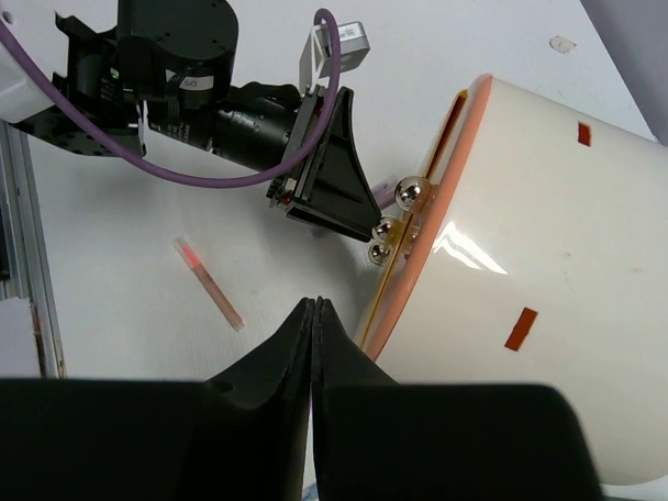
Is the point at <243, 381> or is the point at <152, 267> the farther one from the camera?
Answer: The point at <152, 267>.
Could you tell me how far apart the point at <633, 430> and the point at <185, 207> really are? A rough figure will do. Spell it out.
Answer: Seventeen inches.
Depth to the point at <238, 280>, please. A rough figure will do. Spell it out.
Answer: Eighteen inches.
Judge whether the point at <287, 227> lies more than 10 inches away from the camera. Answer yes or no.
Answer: Yes.
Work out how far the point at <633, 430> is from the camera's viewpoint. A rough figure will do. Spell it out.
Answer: Eight inches.
